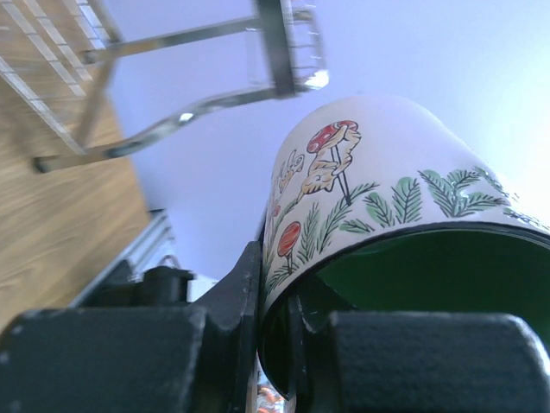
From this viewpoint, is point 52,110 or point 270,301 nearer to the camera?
point 270,301

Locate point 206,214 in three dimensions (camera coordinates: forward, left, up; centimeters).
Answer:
(81.4, 16.6, -1.9)

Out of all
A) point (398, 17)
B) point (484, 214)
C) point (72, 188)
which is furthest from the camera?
point (398, 17)

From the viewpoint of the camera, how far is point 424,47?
65.2 cm

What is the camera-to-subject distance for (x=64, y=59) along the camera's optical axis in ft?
1.696

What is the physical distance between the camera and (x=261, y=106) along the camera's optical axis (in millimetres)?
703

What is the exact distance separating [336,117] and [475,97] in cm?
70.5

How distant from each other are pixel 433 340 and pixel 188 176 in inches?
30.51

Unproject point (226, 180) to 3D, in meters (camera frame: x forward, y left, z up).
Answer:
(0.773, 0.112, 0.061)

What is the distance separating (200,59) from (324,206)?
65.8 centimetres

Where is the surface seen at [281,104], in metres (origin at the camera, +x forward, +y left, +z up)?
(0.702, -0.014, 0.213)

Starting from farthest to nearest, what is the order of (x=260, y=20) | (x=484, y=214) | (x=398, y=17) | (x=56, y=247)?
1. (x=398, y=17)
2. (x=56, y=247)
3. (x=260, y=20)
4. (x=484, y=214)

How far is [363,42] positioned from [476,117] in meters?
0.290

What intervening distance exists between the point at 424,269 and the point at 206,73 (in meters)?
0.636

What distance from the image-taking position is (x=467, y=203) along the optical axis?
0.080 meters

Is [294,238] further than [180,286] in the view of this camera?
No

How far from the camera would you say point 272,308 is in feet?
0.298

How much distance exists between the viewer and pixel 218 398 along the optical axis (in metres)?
0.057

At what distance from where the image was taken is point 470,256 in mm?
135

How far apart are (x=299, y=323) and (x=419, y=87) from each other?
0.729 m

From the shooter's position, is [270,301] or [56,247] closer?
[270,301]

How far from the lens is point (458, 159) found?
0.099m

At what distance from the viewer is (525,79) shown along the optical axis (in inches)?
26.39
